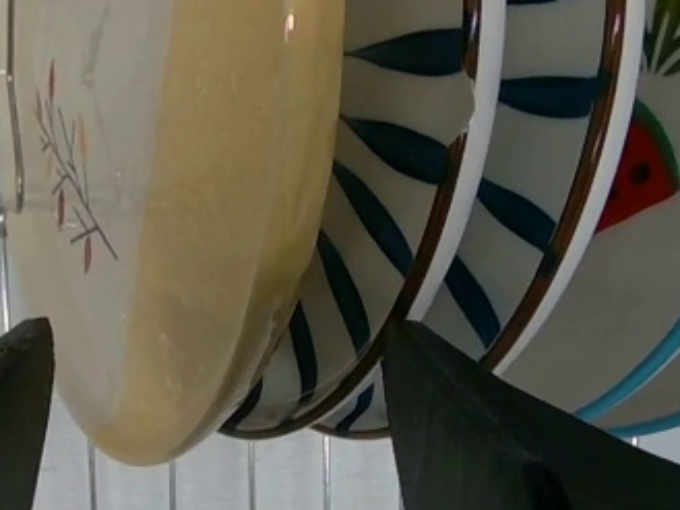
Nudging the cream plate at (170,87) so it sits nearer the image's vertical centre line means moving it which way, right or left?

right

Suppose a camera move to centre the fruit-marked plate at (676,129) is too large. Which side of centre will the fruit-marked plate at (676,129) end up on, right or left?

left

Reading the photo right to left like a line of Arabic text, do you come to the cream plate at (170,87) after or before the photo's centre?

after

